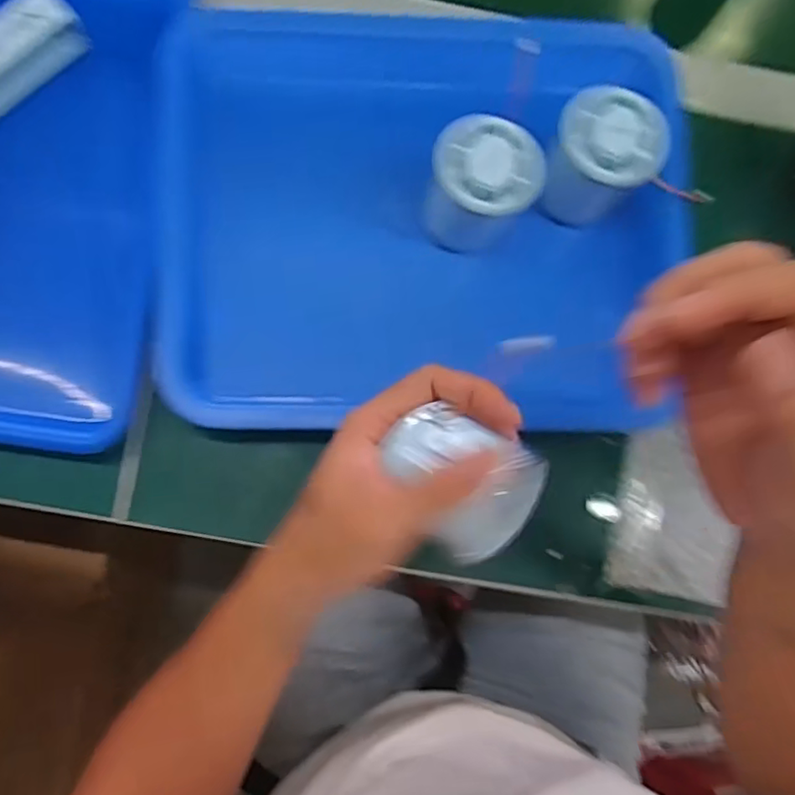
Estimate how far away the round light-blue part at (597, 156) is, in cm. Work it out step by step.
Opposite edges: (594, 86), (594, 222)
True span ≈ 8.6 cm
Span in the image = 222 − 86 = 136 px
Focal length ≈ 600 px
Depth = focal length × true span / span in the image = 600 × 8.6 / 136 = 37.9 cm
